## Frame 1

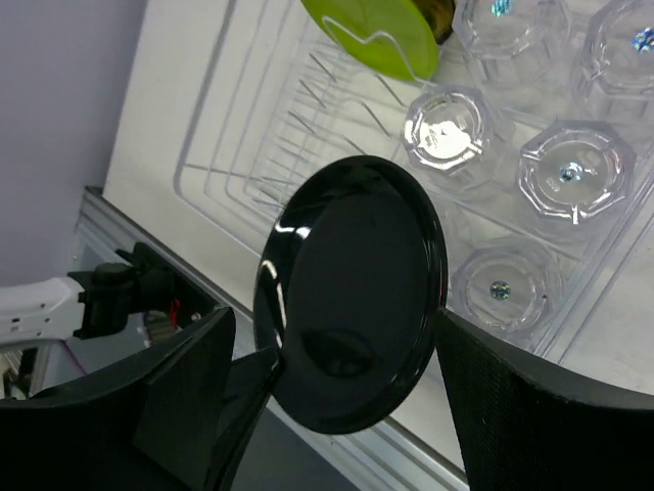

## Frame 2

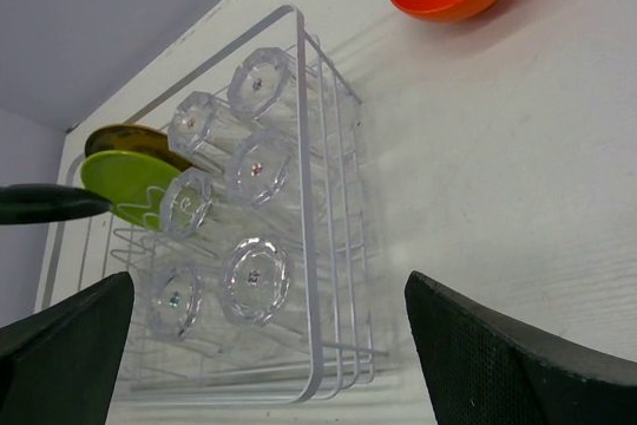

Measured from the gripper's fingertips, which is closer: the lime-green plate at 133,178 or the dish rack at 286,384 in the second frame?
The dish rack.
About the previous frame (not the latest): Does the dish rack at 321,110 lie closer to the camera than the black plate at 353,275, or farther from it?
Farther.
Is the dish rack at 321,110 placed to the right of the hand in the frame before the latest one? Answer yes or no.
No.
